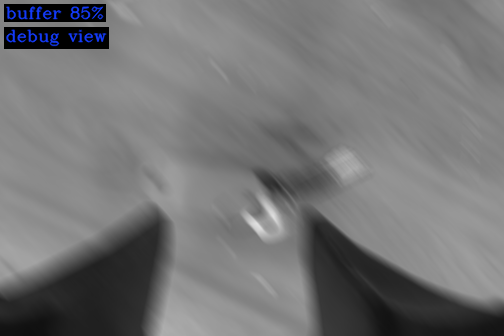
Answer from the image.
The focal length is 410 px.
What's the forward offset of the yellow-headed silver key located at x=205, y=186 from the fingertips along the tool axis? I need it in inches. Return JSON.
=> {"answer_in": 0.7}
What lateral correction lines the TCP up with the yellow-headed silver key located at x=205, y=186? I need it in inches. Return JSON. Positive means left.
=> {"left_in": 0.5}
